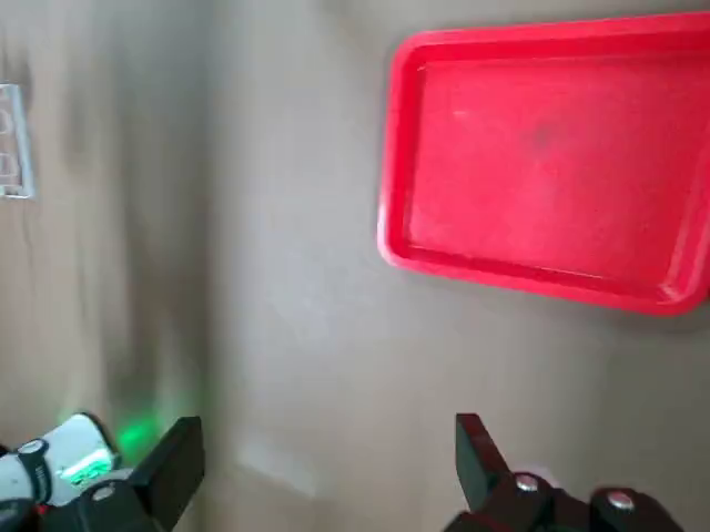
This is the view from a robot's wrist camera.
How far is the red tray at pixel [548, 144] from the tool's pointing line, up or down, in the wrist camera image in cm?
15.0 cm up
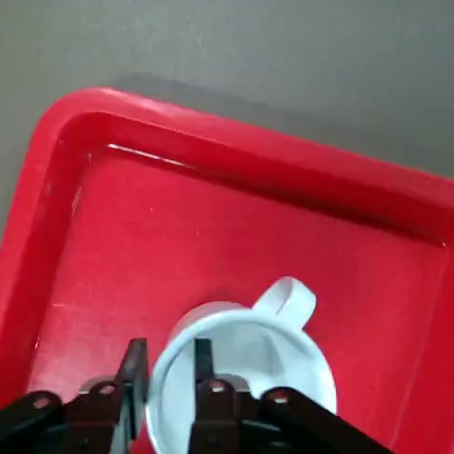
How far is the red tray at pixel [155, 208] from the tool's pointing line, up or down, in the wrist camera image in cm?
5.9 cm up
